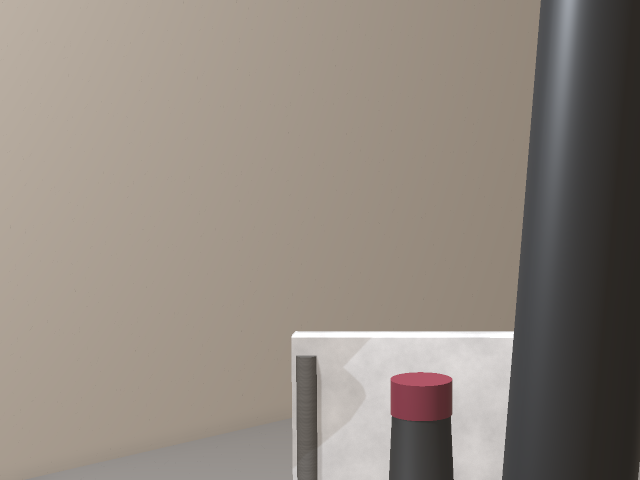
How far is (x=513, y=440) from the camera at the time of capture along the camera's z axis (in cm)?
59.8

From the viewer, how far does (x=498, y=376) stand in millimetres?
2158

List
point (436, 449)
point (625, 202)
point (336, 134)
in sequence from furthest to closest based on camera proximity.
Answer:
point (336, 134) > point (436, 449) > point (625, 202)

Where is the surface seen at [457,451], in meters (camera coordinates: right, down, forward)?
(0.186, 0.286, 2.176)

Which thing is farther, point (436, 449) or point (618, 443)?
point (436, 449)

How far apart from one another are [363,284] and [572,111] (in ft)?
15.45

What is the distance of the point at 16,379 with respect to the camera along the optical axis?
4.41m

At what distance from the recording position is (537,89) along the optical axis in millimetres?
579

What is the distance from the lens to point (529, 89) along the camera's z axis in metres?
5.73

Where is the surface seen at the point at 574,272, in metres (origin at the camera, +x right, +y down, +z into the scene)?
(0.091, 0.012, 0.572)

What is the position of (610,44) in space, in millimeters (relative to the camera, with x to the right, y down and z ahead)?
(101, -68, 556)

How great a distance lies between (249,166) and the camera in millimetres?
4892

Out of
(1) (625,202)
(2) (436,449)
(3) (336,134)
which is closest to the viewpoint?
(1) (625,202)

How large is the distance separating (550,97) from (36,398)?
4014 mm

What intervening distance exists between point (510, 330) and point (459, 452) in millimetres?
3648

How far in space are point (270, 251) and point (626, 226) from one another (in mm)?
4422

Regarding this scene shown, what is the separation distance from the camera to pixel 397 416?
770 mm

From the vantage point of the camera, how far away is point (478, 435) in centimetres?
217.1

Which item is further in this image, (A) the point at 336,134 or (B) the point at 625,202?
(A) the point at 336,134

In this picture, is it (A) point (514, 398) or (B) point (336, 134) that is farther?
(B) point (336, 134)

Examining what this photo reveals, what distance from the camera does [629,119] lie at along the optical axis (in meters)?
0.56

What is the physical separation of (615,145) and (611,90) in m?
0.02
